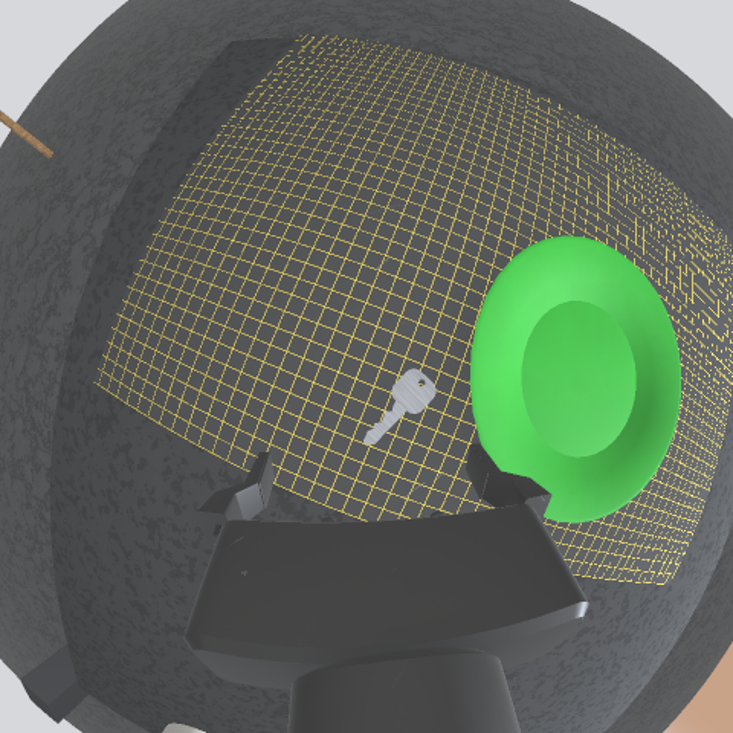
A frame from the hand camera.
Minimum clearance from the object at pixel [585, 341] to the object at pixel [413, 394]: 0.9 inches
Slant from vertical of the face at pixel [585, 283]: 66°
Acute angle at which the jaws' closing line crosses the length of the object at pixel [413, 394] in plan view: 45°
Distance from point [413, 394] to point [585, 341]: 4.9 inches
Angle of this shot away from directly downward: 4°
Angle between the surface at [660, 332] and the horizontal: 26°
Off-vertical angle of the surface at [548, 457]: 67°
